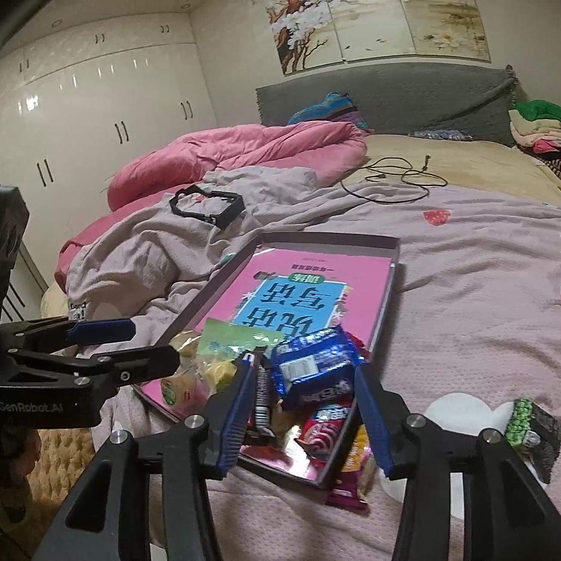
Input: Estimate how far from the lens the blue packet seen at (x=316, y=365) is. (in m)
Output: approx. 0.184m
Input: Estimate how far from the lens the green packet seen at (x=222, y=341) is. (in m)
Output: approx. 0.235m
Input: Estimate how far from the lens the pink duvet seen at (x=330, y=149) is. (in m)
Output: approx. 0.830m
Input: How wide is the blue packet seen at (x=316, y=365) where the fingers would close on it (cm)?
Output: approx. 6.7cm
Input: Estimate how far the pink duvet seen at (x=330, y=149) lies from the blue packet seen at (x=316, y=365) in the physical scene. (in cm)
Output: approx. 87.7cm
